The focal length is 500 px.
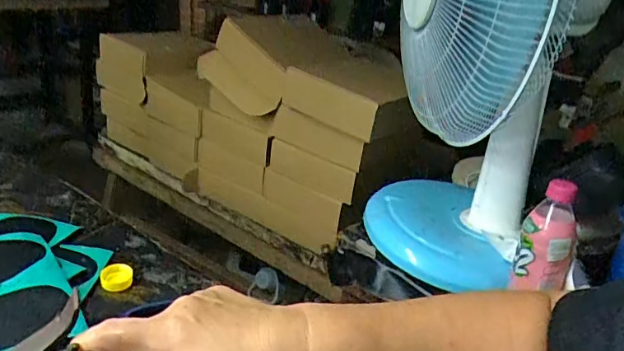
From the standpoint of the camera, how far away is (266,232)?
3.670ft

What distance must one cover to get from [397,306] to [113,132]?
1.29 metres

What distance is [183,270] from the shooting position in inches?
20.79

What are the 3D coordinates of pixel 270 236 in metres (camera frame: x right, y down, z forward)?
(-0.094, 0.138, 1.118)

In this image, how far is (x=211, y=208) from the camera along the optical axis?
1247mm

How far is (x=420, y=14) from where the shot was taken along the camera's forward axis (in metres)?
0.63

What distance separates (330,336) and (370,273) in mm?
474

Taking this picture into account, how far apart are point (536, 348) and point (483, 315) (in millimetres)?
40

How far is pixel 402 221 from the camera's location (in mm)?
766

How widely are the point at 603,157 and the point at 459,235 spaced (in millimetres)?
229

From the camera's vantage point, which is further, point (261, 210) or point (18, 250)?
point (261, 210)

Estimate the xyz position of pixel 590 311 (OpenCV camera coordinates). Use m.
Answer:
(0.181, 0.089, 0.322)

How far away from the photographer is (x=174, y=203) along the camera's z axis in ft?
4.44

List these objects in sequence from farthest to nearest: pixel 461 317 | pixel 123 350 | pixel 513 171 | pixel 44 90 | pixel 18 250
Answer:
pixel 44 90 > pixel 513 171 > pixel 18 250 > pixel 461 317 > pixel 123 350

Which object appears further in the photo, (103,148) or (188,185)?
(103,148)

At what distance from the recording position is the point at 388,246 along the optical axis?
74.2 centimetres

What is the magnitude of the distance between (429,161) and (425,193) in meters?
0.15

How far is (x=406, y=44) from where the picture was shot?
0.70 metres

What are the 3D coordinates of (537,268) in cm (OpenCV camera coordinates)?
(27.3, 11.2, 60.1)

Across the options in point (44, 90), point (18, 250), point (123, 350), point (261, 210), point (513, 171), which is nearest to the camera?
point (123, 350)

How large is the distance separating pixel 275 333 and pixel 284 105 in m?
0.72

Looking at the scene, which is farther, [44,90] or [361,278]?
[44,90]

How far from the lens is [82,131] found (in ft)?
5.23
